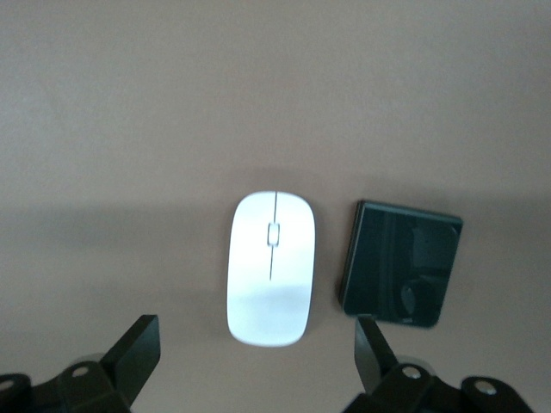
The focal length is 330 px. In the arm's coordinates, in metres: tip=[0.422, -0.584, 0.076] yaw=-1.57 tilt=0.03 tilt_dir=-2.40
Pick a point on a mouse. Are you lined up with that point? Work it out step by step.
Mouse: pixel (272, 240)
Spot straight below the gripper: (261, 295)
Gap right in the image ≈ 0.008 m
Gap up in the image ≈ 0.036 m
Image right, in the arm's axes = (cos(yaw), sin(yaw)) = (cos(-1.57), sin(-1.57)) = (0.001, -1.000)
Image up, in the arm's axes = (-sin(yaw), cos(yaw)) = (1.000, 0.001)
Move = gap right × image right + gap up × image up = 0.008 × (0.001, -1.000) + 0.036 × (1.000, 0.001) = (0.036, -0.008) m
Goal = tip + move = (0.422, -0.584) + (0.036, -0.008) = (0.458, -0.592) m
Distance to move = √(0.036² + (-0.008)²) = 0.037 m
Lined up (within 0.02 m)? 0.037 ≥ 0.02, so no
